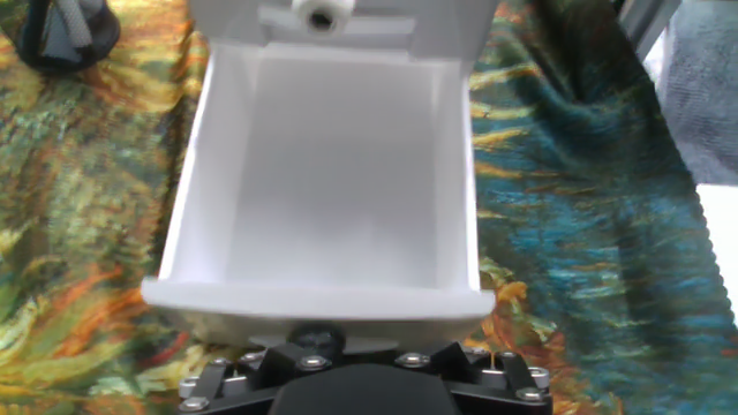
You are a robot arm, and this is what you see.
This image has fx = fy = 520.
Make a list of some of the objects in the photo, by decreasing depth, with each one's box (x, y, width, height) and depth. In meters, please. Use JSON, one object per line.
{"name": "black mesh object", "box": [0, 0, 120, 74], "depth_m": 0.412}
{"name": "gray towel", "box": [657, 1, 81, 185], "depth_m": 0.392}
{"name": "colorful patterned cloth", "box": [0, 0, 738, 415], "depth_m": 0.352}

